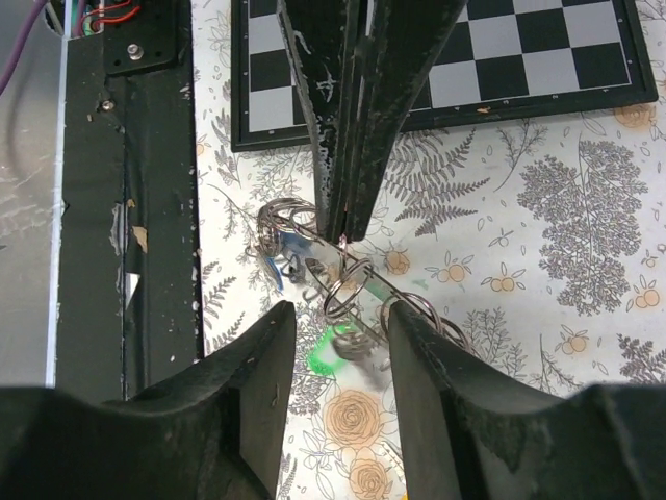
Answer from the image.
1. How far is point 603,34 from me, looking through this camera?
33.0 centimetres.
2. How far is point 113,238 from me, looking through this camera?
37.4 centimetres.
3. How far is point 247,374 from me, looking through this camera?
8.5 centimetres.
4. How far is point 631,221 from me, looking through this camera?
31.6 centimetres.
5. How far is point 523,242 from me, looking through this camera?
32.5 centimetres.
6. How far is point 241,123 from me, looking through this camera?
36.3 centimetres.
